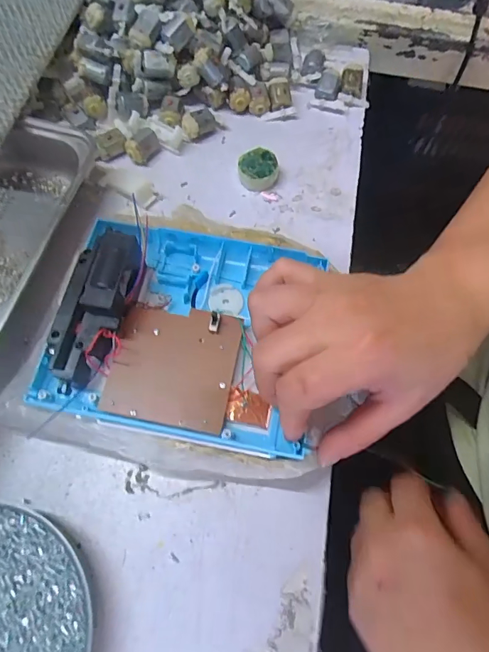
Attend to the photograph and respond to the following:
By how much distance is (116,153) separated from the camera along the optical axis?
35.8cm

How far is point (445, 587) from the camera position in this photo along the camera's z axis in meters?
0.206

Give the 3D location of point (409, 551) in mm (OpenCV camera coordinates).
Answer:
(87, 120, 222)

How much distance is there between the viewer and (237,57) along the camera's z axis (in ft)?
1.223

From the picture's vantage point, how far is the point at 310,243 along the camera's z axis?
33.8cm

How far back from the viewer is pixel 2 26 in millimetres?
348

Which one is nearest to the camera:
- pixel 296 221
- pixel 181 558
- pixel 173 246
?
pixel 181 558

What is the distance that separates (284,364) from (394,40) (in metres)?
0.393

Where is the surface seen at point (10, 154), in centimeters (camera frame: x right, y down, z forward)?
(-19.2, -14.1, 34.4)

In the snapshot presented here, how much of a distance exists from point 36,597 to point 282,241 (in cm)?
25.7

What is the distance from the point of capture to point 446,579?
0.682ft

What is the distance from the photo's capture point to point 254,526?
0.259 metres

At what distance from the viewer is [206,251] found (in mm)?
290

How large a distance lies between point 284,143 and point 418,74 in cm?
19.7

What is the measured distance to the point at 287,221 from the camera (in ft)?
1.131

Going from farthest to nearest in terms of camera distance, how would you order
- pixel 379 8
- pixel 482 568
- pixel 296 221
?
pixel 379 8
pixel 296 221
pixel 482 568

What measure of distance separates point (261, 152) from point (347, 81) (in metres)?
0.122

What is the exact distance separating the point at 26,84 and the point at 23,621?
36.2 centimetres

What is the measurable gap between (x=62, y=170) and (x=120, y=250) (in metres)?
0.144

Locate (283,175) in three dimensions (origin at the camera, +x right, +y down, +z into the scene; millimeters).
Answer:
(33, -129, 359)

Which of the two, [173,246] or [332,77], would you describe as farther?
[332,77]
